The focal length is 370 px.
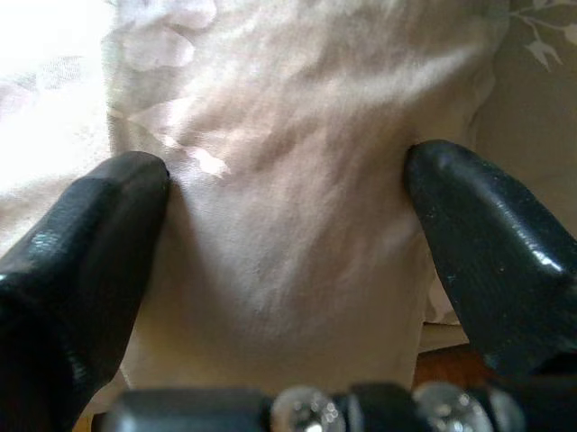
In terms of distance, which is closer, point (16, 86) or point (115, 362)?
point (115, 362)

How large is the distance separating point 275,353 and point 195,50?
82 millimetres

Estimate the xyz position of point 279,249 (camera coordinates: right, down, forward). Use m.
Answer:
(-0.002, 0.009, 0.090)

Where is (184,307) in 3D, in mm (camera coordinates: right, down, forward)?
(-25, 23, 88)

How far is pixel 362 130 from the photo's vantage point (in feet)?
0.31

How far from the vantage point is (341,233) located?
0.308 feet

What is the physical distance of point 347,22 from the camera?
0.09 m

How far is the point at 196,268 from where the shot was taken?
8.7 centimetres

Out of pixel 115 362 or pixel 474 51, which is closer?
pixel 115 362

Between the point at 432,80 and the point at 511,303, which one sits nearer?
the point at 511,303

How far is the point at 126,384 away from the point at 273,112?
72 mm

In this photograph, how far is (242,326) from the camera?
90 millimetres

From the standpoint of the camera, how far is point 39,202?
0.09 metres

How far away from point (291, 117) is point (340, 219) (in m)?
0.03

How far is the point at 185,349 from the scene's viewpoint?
87 mm

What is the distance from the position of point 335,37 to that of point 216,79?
33mm

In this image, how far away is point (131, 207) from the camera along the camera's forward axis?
70 mm

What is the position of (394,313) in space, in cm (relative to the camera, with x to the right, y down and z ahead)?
(3.1, 3.0, 10.4)

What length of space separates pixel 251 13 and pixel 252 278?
68 millimetres

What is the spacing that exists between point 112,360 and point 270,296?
0.122ft

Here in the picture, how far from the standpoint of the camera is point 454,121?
10.6cm
